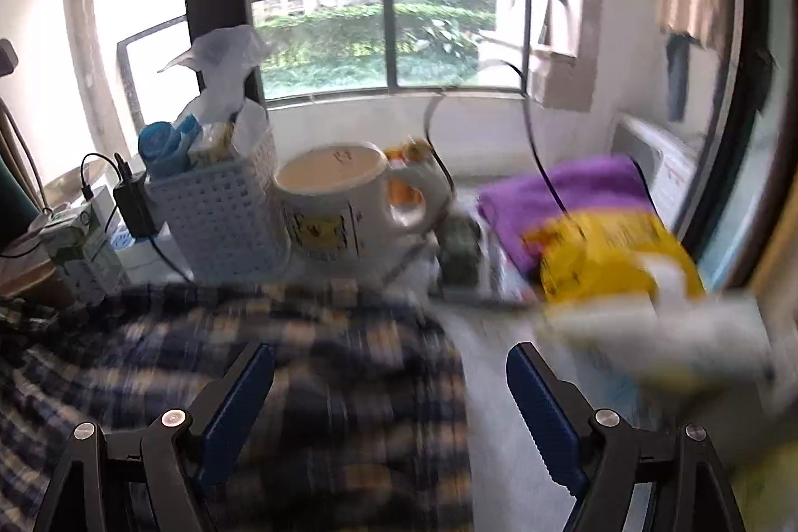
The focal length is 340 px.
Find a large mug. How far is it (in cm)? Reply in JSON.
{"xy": [332, 192], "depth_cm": 24.1}
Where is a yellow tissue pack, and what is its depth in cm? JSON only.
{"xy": [593, 252], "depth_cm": 18.6}
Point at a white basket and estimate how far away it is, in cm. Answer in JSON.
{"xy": [221, 212], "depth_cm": 23.8}
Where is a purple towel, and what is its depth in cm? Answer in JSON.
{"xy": [519, 204], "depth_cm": 29.1}
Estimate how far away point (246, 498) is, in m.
0.118
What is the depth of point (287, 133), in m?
1.657
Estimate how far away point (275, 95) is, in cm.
161.0
